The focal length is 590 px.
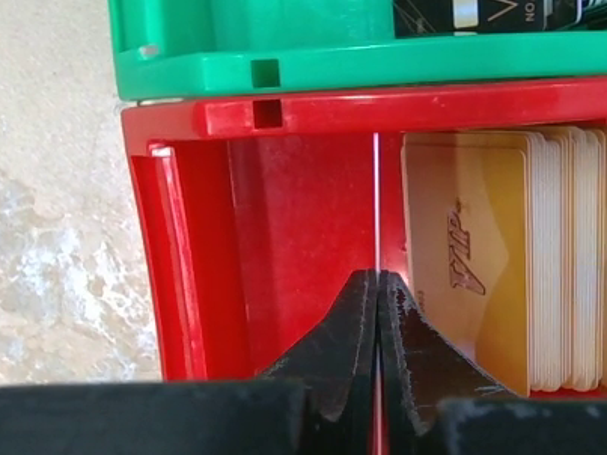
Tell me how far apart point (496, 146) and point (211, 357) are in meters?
0.117

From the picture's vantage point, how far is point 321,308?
0.236m

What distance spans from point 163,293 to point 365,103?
0.101 meters

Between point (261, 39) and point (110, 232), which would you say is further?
point (110, 232)

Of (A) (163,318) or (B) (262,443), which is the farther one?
(A) (163,318)

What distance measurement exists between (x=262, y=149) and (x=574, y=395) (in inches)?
5.54

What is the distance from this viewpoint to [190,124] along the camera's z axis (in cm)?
15.2

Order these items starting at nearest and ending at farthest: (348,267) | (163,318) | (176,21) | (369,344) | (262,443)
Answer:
(262,443) → (369,344) → (176,21) → (163,318) → (348,267)

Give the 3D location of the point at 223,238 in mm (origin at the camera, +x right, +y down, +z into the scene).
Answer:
(-28, 4, 220)

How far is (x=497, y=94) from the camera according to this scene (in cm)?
13.7

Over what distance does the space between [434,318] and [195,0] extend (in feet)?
0.460

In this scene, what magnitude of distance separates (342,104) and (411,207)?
0.087m

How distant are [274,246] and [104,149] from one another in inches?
2.89

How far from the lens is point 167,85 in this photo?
162mm

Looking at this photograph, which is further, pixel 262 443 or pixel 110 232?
pixel 110 232

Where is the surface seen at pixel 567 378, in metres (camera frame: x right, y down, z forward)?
(0.088, 0.051, 0.190)

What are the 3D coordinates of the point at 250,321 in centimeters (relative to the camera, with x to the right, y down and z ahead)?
(-2.0, 3.7, 24.0)

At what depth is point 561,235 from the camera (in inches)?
7.04

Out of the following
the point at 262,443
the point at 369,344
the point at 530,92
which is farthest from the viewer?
the point at 530,92

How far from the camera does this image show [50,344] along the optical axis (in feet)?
0.836

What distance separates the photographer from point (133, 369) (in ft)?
0.831

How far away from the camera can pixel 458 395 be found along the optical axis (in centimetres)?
7.4

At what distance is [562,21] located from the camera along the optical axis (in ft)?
0.538
